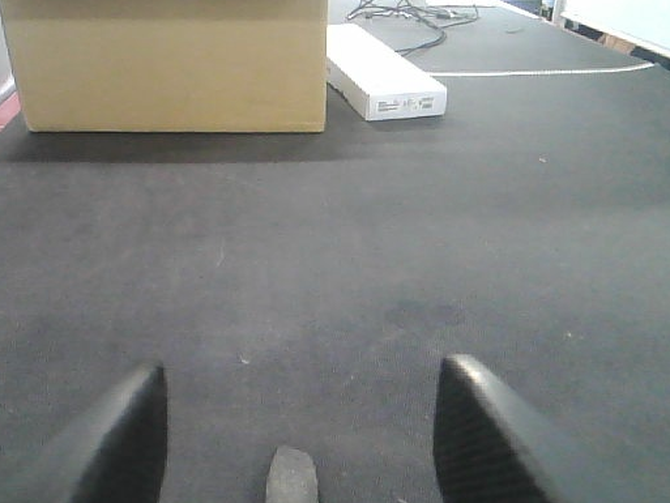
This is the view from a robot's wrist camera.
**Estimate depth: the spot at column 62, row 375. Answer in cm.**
Depth: 49.8 cm.

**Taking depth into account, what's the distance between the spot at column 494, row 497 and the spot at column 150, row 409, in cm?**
It comes to 5.4 cm.

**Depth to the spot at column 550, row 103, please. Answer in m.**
About 1.174 m.

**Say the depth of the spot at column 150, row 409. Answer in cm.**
I'd estimate 10.4 cm.

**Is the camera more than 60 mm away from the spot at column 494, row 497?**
Yes

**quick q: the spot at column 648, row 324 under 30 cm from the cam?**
No

